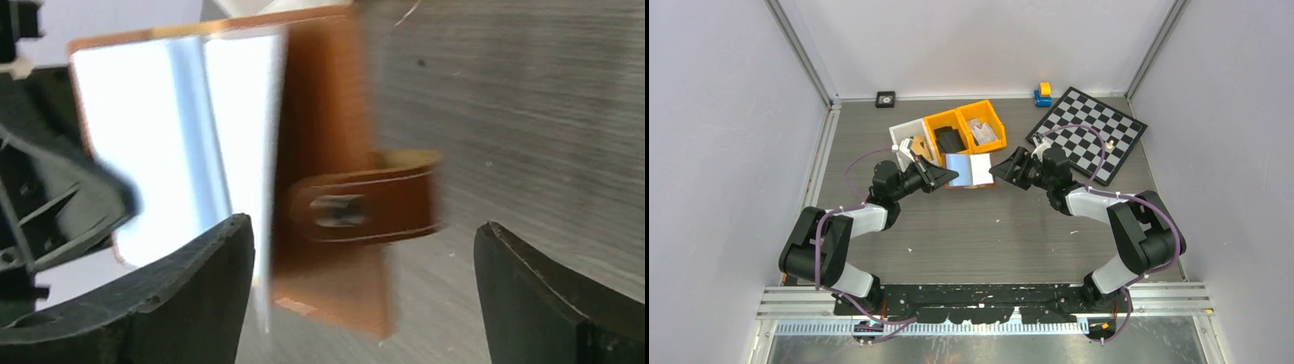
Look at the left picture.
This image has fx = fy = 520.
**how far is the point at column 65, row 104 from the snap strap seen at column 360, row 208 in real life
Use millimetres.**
Approximately 195 mm

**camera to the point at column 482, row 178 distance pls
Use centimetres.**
Approximately 25.0 cm

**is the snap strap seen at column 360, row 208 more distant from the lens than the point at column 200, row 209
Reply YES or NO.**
NO

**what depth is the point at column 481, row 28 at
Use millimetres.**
Approximately 253 mm

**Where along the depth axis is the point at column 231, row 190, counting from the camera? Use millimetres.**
Approximately 186 mm

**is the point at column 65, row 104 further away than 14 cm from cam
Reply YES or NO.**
YES

